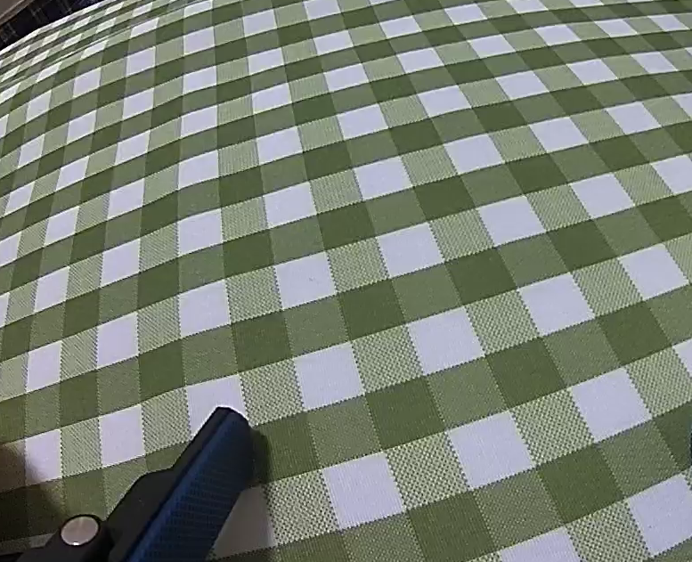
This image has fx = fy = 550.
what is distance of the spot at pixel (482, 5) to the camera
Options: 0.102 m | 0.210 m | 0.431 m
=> 0.210 m
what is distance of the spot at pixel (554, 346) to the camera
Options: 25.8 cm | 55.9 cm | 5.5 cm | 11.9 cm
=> 11.9 cm
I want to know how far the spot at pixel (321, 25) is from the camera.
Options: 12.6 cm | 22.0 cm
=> 22.0 cm
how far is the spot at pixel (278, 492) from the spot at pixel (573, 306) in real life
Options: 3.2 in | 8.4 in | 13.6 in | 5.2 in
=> 3.2 in
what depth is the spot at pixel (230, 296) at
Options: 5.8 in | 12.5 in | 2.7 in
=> 5.8 in
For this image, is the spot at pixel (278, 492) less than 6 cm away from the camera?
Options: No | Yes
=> No
